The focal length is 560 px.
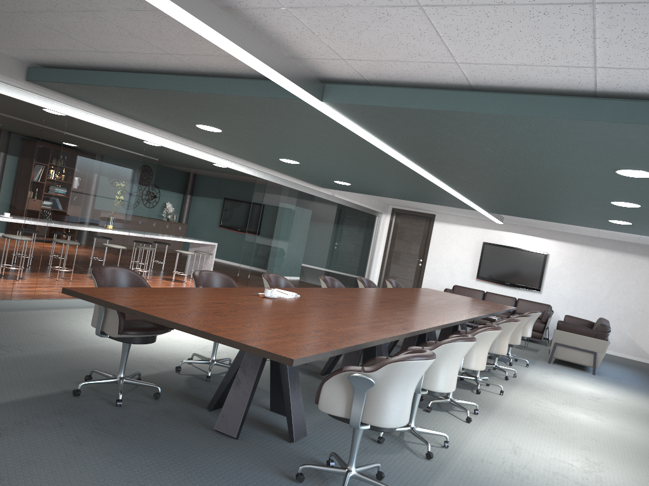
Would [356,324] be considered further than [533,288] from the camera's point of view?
No

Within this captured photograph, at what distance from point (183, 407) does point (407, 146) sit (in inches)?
100

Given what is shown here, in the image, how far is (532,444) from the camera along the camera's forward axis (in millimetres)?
4103

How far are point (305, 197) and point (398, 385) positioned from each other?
7.29 m

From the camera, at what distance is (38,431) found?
9.07 ft

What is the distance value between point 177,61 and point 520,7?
97.1 inches

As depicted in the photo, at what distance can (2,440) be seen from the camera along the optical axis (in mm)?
2604

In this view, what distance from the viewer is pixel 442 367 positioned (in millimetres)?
3435

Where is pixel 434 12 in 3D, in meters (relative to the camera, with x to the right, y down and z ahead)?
(0.45, -0.94, 2.29)

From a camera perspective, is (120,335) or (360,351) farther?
(360,351)

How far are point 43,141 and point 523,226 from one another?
9.40 meters

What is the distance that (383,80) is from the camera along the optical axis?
3.35 metres

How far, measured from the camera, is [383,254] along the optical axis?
1301 centimetres

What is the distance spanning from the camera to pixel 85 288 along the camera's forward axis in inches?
116

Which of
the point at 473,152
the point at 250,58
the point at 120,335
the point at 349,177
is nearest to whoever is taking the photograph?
the point at 250,58

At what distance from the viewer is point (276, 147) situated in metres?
5.90

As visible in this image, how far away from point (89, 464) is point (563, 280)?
10549mm

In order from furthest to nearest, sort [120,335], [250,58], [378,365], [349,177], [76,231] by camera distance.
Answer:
[349,177] → [76,231] → [120,335] → [250,58] → [378,365]

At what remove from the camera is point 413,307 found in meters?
5.31

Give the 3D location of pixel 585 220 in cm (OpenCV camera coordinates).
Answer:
(334, -29, 718)

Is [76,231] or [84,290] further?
[76,231]

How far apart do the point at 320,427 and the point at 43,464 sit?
66.0 inches

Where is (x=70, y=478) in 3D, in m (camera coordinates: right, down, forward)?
(-1.08, 1.00, 2.38)
